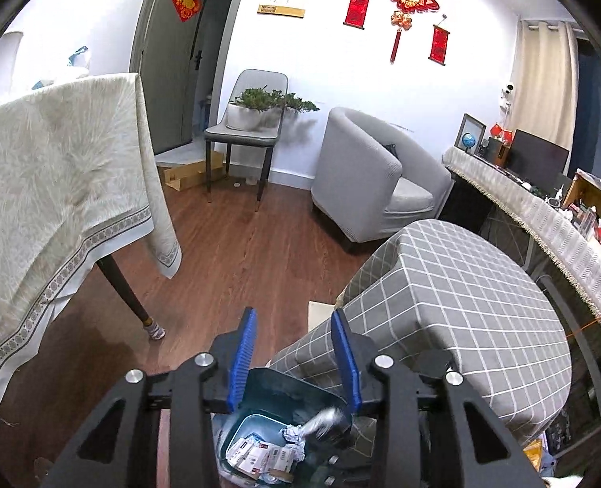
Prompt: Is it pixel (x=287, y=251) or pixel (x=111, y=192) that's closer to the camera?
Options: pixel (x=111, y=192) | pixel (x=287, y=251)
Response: pixel (x=111, y=192)

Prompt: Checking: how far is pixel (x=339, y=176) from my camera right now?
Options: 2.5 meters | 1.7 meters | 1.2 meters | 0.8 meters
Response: 1.2 meters

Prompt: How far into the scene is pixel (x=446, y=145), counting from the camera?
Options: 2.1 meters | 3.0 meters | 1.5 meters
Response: 1.5 meters

